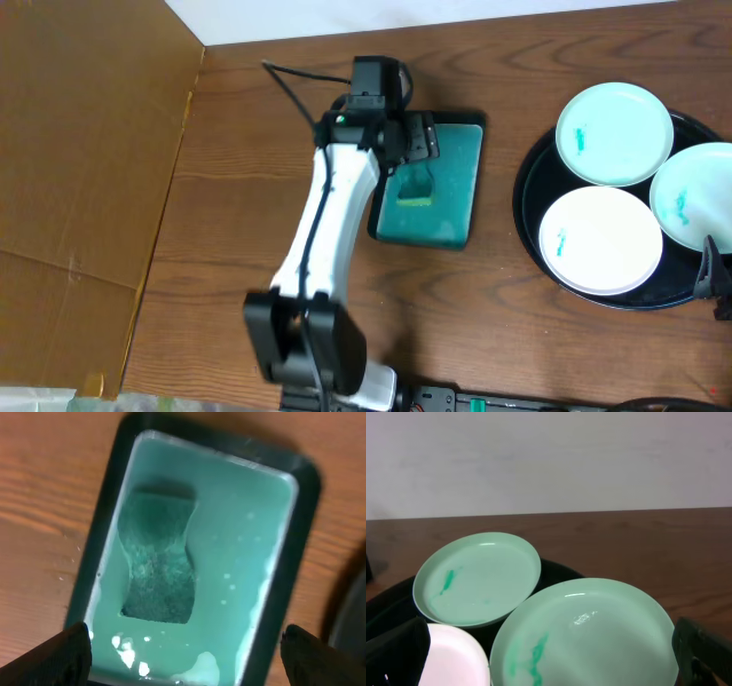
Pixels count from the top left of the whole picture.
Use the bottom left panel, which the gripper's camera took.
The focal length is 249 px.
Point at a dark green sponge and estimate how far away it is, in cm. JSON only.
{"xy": [159, 556], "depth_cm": 22.4}
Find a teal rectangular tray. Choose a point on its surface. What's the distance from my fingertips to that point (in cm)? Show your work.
Where the fingertips would meet: at (184, 636), depth ~ 9.5 cm
Teal rectangular tray: at (287, 541), depth ~ 24.9 cm
Forward = object depth - fingertip depth = 24.9 - 9.5 = 15.4 cm
Right of the fingertips ~ 10.3 cm
Down from the fingertips ~ -4.2 cm
Distance = sqrt(forward**2 + right**2 + down**2) = sqrt(15.4**2 + 10.3**2 + (-4.2)**2) = 19.0 cm
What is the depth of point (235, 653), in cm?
25.8
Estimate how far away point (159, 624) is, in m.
0.251
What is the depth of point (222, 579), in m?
0.253
